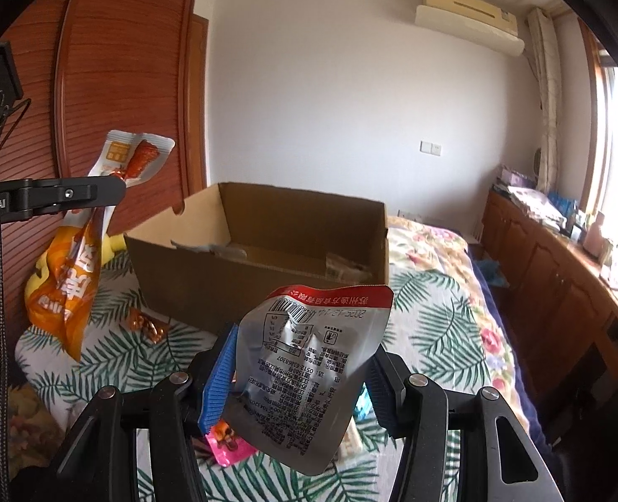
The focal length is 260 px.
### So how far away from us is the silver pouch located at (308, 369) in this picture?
roughly 0.088 metres

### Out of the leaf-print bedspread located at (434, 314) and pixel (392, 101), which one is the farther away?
pixel (392, 101)

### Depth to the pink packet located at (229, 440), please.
roughly 0.178 metres

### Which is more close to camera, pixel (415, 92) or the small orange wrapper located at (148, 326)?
the small orange wrapper located at (148, 326)

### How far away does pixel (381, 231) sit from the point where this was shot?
roughly 0.343 metres

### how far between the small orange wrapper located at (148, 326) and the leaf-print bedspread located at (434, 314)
roughly 0.403 metres

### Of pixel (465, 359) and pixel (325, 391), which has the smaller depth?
pixel (325, 391)

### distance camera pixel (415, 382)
roughly 0.072 metres

